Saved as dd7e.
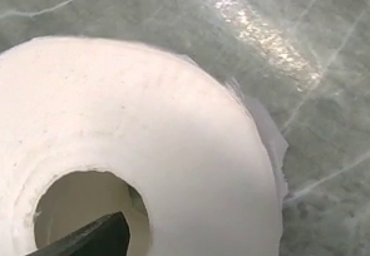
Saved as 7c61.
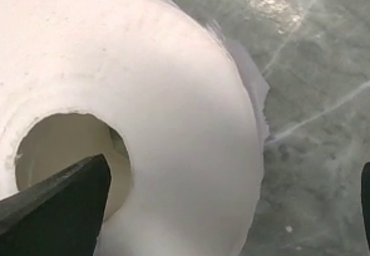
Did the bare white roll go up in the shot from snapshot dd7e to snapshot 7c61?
yes
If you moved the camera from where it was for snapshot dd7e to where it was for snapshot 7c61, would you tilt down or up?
down
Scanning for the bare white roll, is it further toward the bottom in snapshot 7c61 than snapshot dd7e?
no
